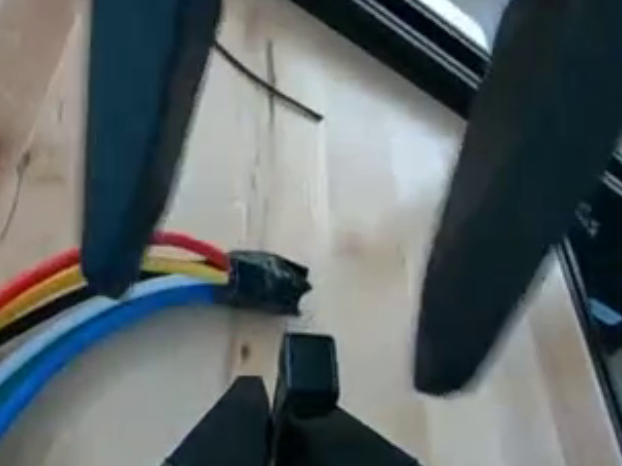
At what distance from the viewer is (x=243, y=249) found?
252 millimetres

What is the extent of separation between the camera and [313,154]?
325 mm

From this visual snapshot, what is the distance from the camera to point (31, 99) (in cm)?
22.4

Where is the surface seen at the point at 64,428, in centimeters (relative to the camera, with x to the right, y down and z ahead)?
(-6.5, 5.1, 16.4)

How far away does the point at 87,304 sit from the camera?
0.18 meters

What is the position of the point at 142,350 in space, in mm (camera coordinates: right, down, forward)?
(-51, 35, 195)

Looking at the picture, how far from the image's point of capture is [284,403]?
9.0 cm

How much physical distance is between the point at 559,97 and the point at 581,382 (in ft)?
1.10

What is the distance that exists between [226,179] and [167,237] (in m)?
0.05

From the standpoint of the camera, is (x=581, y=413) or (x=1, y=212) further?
(x=581, y=413)

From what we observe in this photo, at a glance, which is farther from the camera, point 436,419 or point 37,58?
point 436,419

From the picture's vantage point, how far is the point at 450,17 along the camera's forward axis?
21.08 inches

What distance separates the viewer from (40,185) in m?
0.20

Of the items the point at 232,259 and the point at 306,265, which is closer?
the point at 232,259

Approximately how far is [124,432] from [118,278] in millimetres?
122

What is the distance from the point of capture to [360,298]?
283 mm

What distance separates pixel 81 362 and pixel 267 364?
0.07m

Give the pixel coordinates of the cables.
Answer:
(23, 360)
